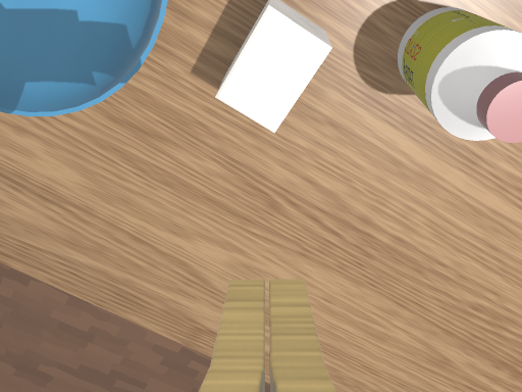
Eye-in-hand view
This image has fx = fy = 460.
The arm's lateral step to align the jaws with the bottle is 9.9 centimeters right.
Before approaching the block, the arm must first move 0.5 centimeters right and 0.3 centimeters up.
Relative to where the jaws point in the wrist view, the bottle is 1.1 centimeters up.
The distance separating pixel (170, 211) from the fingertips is 29.8 centimeters.
